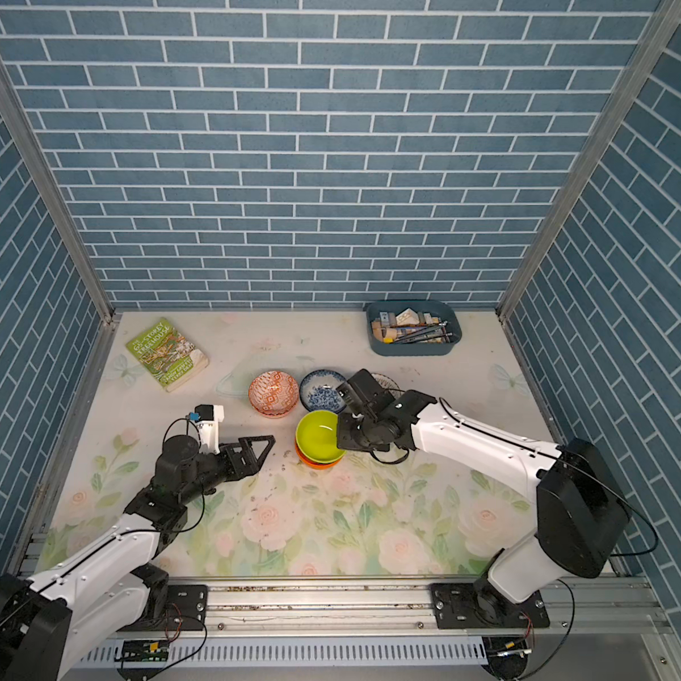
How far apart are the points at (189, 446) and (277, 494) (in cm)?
30.7
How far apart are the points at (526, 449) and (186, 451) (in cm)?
47.1
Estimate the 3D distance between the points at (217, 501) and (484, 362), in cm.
77.4
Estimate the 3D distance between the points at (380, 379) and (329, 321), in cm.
27.6
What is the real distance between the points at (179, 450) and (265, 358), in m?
0.504
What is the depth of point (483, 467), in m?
0.528
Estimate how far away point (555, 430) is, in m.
1.046
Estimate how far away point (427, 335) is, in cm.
114.6
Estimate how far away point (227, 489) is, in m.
0.895
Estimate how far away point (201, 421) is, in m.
0.754
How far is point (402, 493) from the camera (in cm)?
89.0
